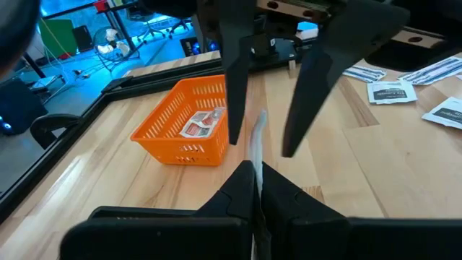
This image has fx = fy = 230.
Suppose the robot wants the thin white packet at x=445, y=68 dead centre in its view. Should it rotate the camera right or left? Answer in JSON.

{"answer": "right"}

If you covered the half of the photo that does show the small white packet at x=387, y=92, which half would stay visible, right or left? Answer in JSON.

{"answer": "left"}

